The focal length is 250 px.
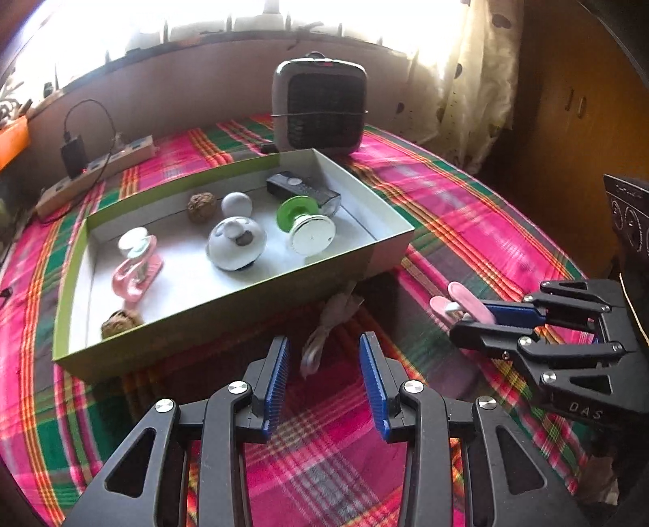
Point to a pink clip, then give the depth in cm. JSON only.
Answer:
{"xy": [463, 302], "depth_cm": 13.0}

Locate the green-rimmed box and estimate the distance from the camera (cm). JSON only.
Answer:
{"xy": [227, 312], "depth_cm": 11.7}

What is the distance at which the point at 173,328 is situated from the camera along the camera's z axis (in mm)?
103

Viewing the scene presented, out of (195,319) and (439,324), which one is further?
(439,324)

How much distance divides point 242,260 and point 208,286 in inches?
1.14

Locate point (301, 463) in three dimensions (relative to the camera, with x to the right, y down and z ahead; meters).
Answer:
(-0.011, 0.089, 0.094)

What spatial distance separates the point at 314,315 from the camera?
15.1 centimetres

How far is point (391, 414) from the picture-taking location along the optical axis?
7.0 centimetres

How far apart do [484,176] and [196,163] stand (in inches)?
34.62

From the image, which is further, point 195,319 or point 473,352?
point 473,352

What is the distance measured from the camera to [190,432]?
62 mm

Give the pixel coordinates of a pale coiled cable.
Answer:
[329, 324]

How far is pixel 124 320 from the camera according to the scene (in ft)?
0.329

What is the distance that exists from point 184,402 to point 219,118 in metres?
0.560

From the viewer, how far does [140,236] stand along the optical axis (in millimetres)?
154

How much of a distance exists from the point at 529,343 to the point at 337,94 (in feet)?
0.988

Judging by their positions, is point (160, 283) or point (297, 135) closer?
point (160, 283)

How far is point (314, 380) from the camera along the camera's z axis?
0.124 meters

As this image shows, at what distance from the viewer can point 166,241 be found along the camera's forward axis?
7.00 inches

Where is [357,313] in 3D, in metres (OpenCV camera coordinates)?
(0.020, 0.024, 0.154)
